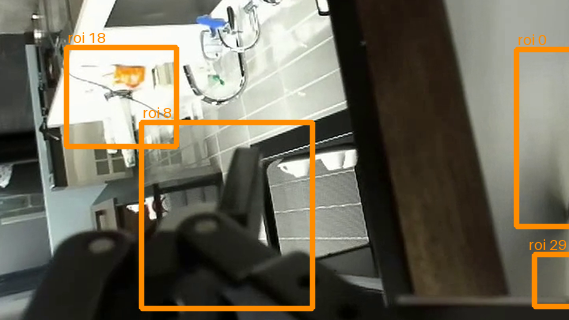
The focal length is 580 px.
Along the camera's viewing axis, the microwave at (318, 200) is 1.94 m out.
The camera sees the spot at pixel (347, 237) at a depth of 1.81 m.
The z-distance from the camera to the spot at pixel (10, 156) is 7.08 m.
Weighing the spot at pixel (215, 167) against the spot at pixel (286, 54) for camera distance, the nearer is the spot at pixel (286, 54).
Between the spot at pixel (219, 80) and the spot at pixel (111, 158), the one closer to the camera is the spot at pixel (219, 80).
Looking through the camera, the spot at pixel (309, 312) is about 0.09 m away.
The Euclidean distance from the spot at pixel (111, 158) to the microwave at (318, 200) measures 2.84 m.
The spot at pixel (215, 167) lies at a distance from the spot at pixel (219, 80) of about 0.68 m.
